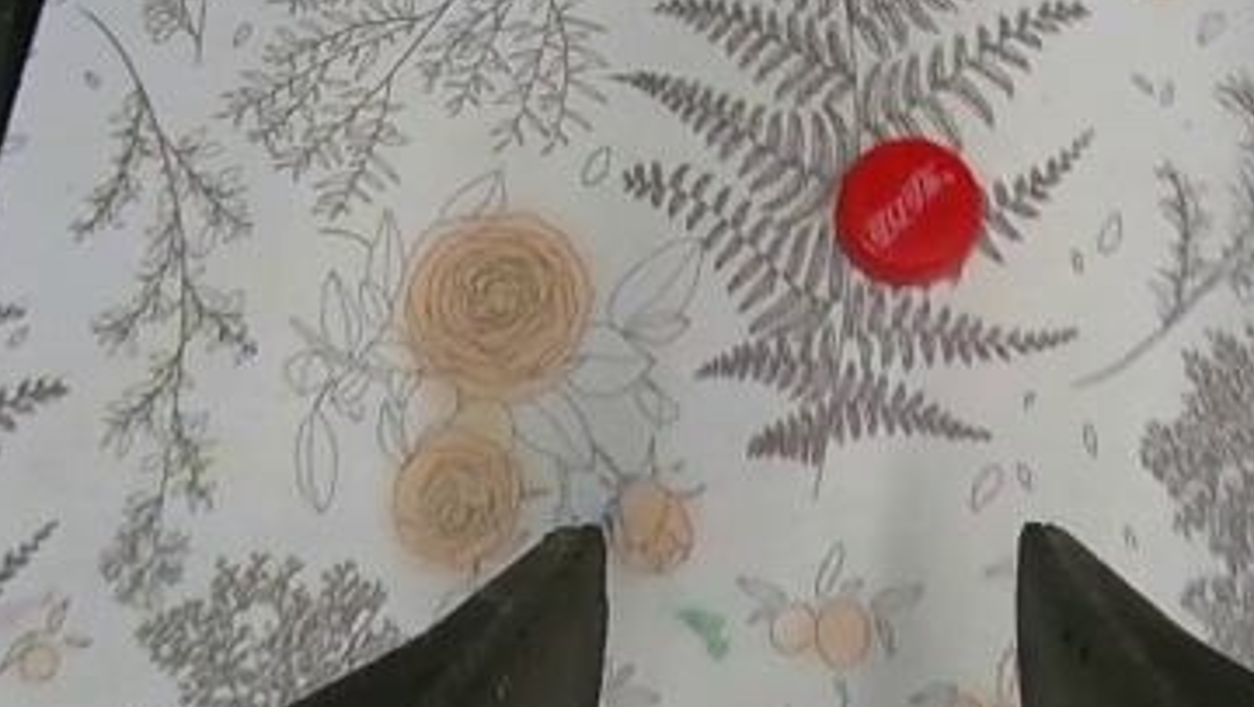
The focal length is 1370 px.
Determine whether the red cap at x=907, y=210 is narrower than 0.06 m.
yes
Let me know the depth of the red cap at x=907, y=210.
about 28 cm
